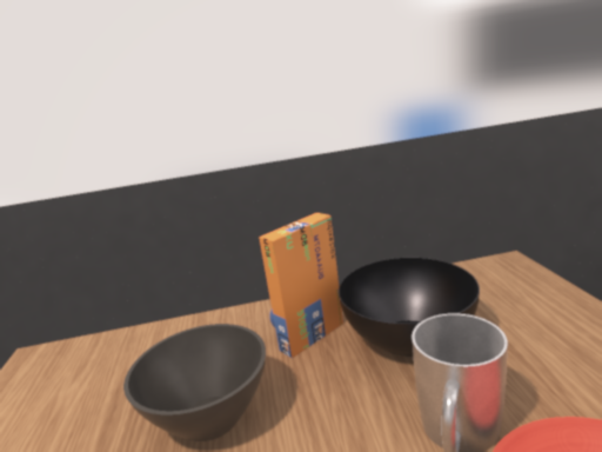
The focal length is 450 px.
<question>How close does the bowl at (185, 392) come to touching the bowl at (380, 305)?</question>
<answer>97 mm</answer>
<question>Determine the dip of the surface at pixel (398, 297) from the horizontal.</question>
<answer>50°</answer>
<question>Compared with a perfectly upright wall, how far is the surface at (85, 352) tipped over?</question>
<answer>90°</answer>
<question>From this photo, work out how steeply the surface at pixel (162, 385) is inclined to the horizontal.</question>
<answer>59°</answer>
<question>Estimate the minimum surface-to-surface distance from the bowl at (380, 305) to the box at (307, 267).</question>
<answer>11 mm</answer>
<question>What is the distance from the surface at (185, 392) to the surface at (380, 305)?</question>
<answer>258 mm</answer>
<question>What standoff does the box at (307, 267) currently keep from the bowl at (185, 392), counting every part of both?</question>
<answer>49 mm</answer>
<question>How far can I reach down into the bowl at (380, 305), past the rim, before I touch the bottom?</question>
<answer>69 mm</answer>
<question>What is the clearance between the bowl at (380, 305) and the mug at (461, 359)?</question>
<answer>22 mm</answer>
